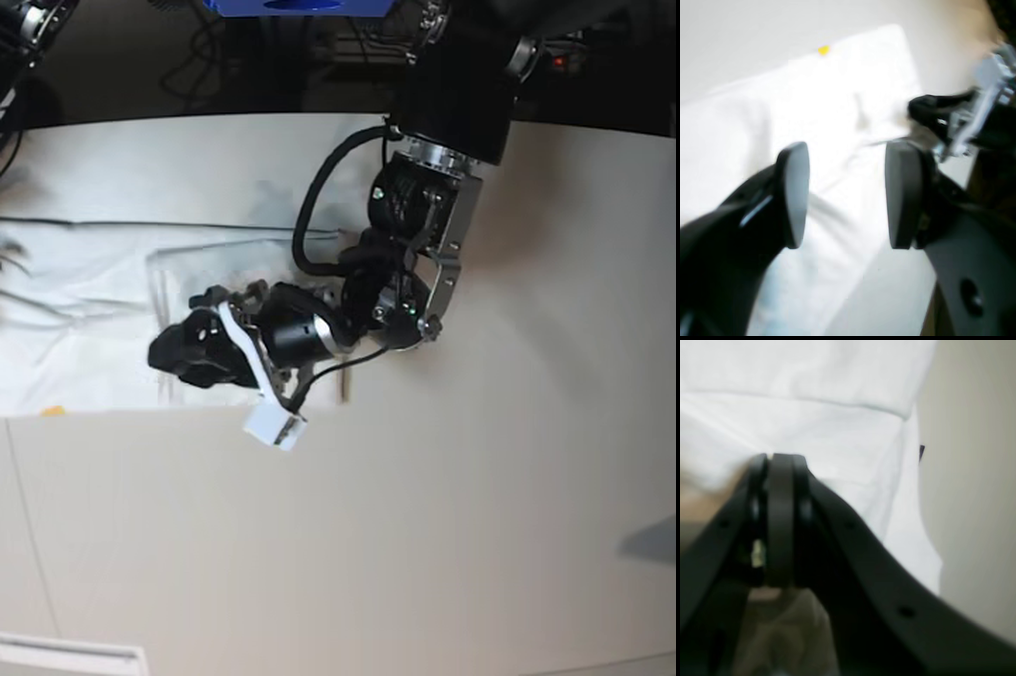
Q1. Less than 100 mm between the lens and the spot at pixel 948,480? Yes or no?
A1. no

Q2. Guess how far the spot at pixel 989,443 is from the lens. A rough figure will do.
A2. 173 mm

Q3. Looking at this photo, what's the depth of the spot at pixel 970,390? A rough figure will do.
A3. 163 mm

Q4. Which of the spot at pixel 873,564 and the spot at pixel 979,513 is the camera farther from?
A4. the spot at pixel 979,513

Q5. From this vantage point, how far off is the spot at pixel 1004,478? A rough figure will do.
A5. 180 mm

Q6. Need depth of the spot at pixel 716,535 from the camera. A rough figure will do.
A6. 76 mm

